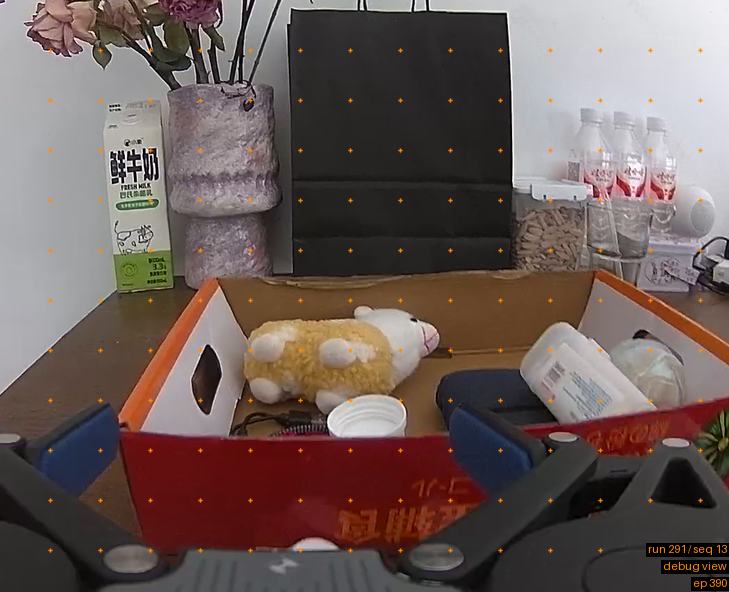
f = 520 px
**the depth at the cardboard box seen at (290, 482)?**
19.4 centimeters

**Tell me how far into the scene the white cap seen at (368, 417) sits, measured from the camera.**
27.3 centimeters

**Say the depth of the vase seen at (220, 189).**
54.8 centimeters

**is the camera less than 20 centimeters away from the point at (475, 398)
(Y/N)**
N

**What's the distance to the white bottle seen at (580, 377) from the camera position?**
25.5 centimeters

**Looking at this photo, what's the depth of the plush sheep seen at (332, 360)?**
31.3 centimeters

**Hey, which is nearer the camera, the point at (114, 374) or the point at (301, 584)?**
The point at (301, 584)

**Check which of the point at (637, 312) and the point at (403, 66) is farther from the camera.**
The point at (403, 66)

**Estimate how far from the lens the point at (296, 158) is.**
55.7 centimeters

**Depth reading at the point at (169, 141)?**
57.9 centimeters

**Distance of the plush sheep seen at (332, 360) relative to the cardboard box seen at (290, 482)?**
12.4 centimeters

